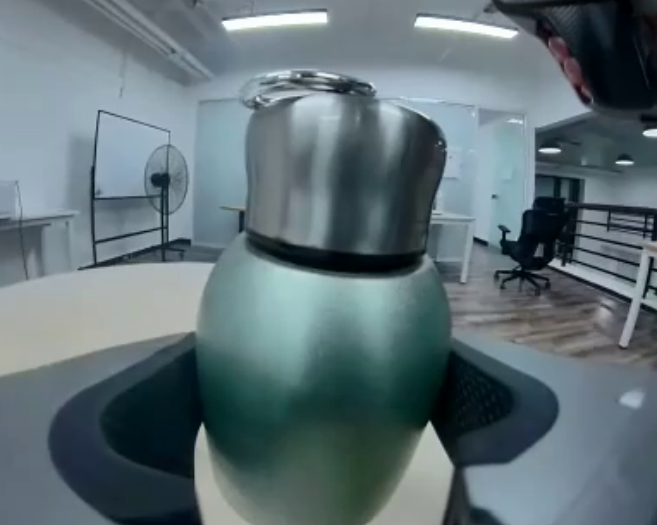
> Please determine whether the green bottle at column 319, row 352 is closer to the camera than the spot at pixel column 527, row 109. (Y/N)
Y.
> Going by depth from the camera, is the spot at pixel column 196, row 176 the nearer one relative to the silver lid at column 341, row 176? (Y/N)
N.
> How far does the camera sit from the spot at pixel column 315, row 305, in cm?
Around 9.2 cm.
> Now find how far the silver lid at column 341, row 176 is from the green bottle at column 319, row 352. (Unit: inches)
About 2.4 in apart.
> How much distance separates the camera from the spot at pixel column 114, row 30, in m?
Estimated at 1.573 m.
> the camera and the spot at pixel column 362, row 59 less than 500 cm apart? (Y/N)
Y.
